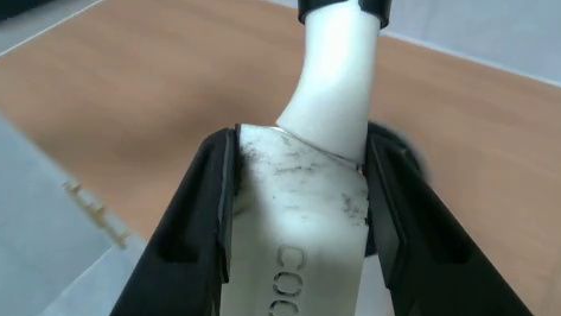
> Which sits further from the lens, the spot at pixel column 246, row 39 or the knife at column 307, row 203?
the spot at pixel column 246, row 39
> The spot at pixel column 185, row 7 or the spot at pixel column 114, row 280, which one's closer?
the spot at pixel column 185, row 7
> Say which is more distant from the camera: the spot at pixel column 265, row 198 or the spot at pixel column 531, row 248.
the spot at pixel column 531, row 248
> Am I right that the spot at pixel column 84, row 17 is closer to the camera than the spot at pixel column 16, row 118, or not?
no
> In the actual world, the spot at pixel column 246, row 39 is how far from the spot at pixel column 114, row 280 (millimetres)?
about 1003 millimeters
